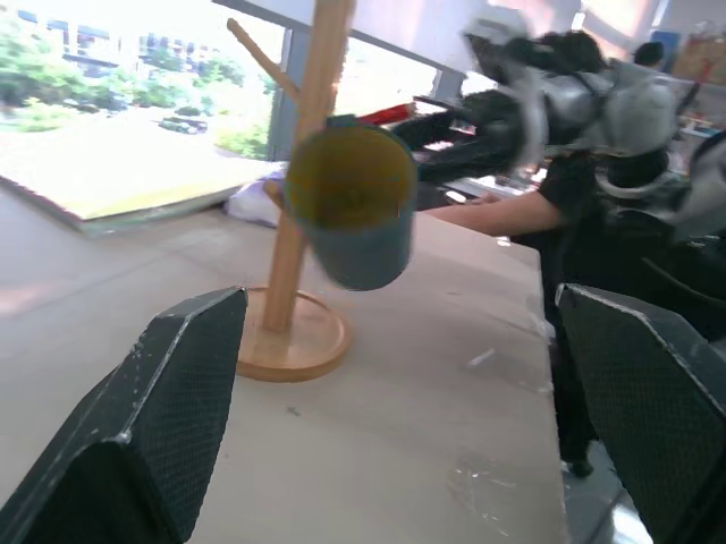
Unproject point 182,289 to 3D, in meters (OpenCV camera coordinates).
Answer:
(-0.162, 0.014, 0.401)

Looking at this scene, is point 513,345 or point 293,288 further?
point 513,345

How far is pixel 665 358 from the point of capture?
68mm

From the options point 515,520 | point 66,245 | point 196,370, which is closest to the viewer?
point 196,370

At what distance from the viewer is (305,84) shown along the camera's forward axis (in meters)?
0.277

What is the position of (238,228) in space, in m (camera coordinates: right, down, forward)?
(-0.156, -0.057, 0.565)

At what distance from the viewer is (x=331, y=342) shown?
364 millimetres

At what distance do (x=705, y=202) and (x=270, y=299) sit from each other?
1.217 ft

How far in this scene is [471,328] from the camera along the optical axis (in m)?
0.462

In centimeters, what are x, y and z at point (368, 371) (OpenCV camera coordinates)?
(0.4, 7.7, 35.6)

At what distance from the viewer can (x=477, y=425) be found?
1.077ft

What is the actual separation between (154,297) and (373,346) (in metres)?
0.191

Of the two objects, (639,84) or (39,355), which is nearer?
(39,355)

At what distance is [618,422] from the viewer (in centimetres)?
7.5

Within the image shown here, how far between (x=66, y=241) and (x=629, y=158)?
52.6cm

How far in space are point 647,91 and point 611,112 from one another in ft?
0.094

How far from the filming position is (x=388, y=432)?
0.984 feet

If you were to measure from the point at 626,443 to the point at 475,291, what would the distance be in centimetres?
48.6

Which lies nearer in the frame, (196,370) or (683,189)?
(196,370)

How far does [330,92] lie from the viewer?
0.932ft

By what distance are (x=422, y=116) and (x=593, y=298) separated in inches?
9.96

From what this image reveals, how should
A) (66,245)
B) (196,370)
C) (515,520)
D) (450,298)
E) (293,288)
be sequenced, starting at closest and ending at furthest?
(196,370) < (515,520) < (293,288) < (66,245) < (450,298)

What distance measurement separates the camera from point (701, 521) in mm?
62
